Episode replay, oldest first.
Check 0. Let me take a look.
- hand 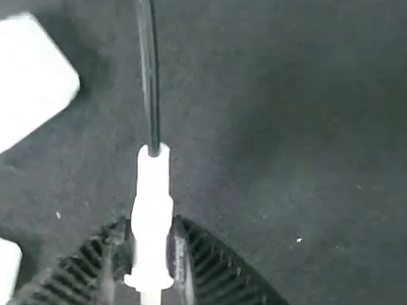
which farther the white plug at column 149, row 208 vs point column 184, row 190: Point column 184, row 190
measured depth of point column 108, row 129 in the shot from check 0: 0.163m
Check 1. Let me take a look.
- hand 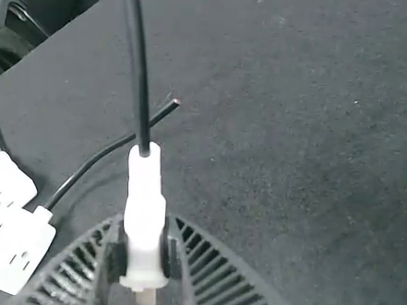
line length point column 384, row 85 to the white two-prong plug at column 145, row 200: 0.156m
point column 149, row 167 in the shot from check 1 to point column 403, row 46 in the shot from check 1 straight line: 0.170m
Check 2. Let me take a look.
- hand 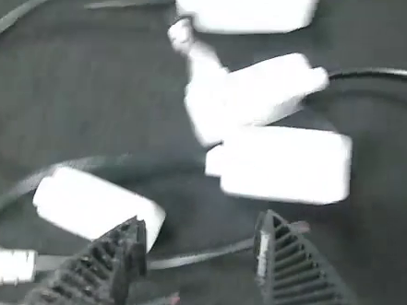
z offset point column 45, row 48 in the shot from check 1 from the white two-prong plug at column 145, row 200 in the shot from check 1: 0.260m
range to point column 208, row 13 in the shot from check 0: 0.144m
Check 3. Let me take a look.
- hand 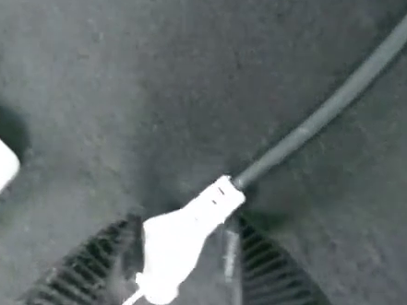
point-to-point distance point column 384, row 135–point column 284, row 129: 0.024m
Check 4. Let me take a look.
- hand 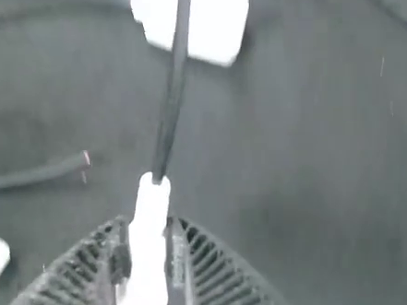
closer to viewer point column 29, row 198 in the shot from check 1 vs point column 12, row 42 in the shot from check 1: Point column 29, row 198 in the shot from check 1
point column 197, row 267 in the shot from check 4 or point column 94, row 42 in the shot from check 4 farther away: Point column 94, row 42 in the shot from check 4
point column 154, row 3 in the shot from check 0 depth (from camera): 0.142m
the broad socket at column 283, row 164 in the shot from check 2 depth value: 0.176m
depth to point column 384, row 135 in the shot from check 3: 0.108m
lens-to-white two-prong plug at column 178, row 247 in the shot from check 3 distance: 0.115m
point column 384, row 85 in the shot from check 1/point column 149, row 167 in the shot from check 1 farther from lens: Point column 384, row 85 in the shot from check 1
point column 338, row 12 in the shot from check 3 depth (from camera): 0.100m
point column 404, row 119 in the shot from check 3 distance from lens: 0.106m
